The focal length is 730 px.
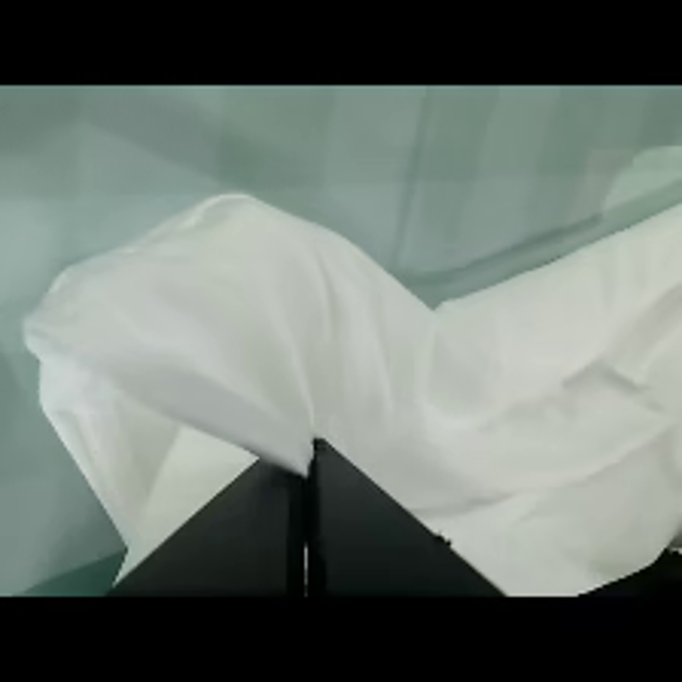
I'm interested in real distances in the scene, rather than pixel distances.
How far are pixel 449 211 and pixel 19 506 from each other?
0.182 m

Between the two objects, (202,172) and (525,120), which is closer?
(202,172)

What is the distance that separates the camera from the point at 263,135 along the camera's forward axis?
212mm

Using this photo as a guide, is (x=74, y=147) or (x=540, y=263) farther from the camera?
(x=540, y=263)

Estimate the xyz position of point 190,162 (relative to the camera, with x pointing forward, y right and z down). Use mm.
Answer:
(200, -35, -52)

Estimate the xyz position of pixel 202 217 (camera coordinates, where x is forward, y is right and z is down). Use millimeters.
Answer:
(212, -33, -39)

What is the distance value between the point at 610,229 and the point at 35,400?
0.293 metres

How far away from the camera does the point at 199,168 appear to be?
0.202m

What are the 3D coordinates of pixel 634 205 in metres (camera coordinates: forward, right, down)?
(0.375, 0.163, -0.076)

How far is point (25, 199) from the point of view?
0.175 m

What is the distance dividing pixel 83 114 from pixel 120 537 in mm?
133

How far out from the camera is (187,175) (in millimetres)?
201

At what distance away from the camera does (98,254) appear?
0.636 feet

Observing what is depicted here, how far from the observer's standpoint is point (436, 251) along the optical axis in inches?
11.22

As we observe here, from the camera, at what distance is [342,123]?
9.01 inches

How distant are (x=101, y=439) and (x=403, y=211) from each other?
131 millimetres

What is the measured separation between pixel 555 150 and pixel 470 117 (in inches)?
2.48

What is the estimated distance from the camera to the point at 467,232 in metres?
0.293

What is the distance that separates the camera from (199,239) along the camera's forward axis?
0.696ft

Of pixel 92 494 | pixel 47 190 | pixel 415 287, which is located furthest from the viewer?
pixel 415 287

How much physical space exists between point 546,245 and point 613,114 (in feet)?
0.211

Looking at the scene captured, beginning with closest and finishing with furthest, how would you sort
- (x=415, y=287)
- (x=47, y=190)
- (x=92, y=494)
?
(x=47, y=190)
(x=92, y=494)
(x=415, y=287)

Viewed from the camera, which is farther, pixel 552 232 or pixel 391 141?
pixel 552 232
